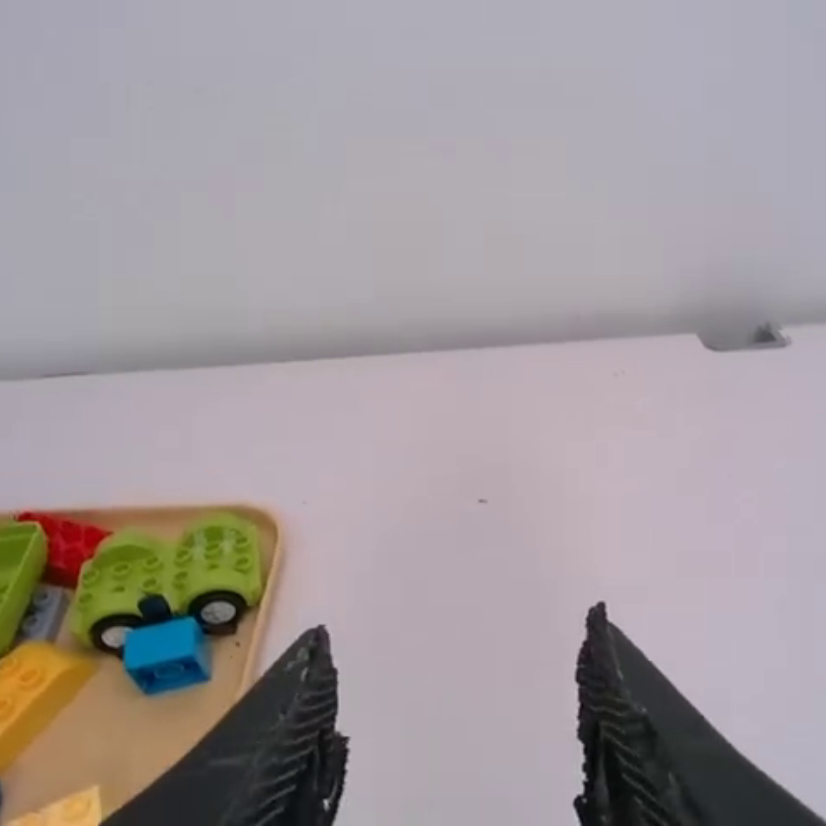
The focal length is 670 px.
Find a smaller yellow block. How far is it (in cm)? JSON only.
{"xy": [11, 704], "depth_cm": 29.9}
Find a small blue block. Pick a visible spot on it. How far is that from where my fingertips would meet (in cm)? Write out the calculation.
Where the fingertips would meet: pixel (446, 663), depth ≈ 9.5 cm
Small blue block: pixel (169, 656), depth ≈ 30.9 cm
Forward = object depth − fingertip depth = 30.9 − 9.5 = 21.4 cm
Right of the fingertips ≈ -12.7 cm
Down from the fingertips ≈ 7.5 cm
Distance = √(forward² + right² + down²) = √(21.4² + (-12.7)² + 7.5²) = 26.0 cm
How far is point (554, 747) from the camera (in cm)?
29.3
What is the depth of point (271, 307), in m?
0.560
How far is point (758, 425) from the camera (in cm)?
45.6
